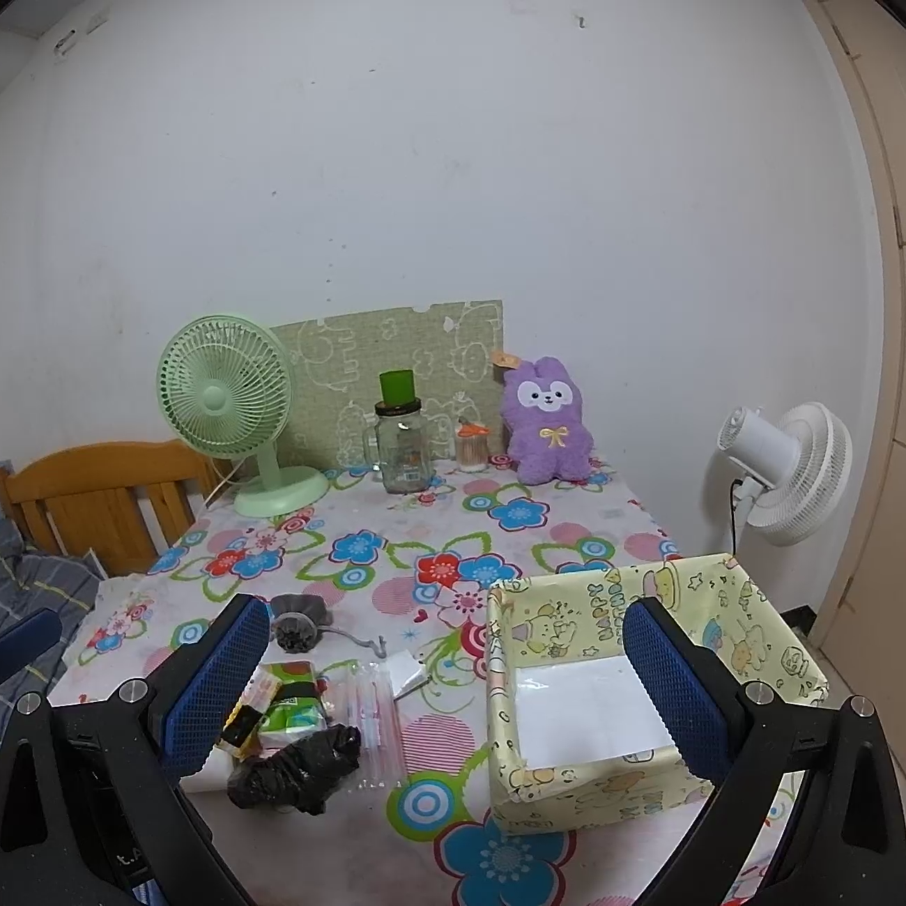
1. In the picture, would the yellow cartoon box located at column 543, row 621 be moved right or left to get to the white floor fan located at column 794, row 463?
right
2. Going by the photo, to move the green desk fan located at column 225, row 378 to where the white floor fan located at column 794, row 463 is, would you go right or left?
right
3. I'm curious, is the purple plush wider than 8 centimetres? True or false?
true
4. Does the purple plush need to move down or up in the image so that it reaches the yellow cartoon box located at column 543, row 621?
down
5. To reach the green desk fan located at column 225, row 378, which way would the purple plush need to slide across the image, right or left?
left
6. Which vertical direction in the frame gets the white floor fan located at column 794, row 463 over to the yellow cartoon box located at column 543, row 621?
down
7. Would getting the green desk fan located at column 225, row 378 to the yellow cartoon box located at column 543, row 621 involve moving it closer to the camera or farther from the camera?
closer
